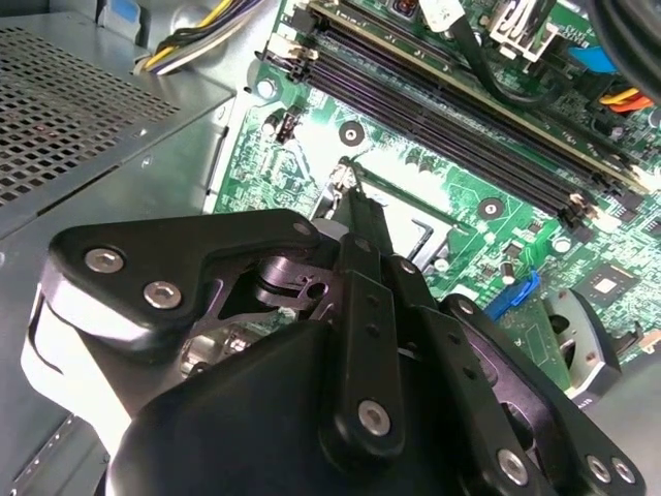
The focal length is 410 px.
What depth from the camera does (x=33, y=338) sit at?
3.04 inches

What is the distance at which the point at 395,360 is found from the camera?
0.078 metres

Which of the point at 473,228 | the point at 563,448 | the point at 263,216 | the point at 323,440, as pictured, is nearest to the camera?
the point at 323,440

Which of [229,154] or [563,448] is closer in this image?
[563,448]

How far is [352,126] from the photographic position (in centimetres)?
18.7

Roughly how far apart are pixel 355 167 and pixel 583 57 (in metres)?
0.099

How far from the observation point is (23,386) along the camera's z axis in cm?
13.0

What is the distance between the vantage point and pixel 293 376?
7.3cm

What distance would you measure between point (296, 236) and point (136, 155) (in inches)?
2.52

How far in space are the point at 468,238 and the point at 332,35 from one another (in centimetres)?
11.4

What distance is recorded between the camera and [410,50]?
14.2 cm

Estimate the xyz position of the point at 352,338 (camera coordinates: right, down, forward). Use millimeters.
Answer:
(5, 18, 78)

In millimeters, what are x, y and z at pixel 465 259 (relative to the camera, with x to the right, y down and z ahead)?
(71, 7, 213)

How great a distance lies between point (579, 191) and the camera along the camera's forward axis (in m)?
0.175

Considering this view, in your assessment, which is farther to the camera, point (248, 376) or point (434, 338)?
point (434, 338)

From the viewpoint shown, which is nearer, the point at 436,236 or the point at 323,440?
the point at 323,440

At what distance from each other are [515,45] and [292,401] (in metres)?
0.135

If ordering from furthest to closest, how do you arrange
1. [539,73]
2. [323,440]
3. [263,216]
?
[539,73] > [263,216] > [323,440]

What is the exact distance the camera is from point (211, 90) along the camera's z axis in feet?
0.632

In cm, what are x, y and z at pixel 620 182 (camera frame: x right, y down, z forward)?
(11.6, -2.5, 16.1)

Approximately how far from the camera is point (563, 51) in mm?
136

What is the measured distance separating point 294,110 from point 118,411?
0.151 meters

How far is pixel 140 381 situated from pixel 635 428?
11.37 inches
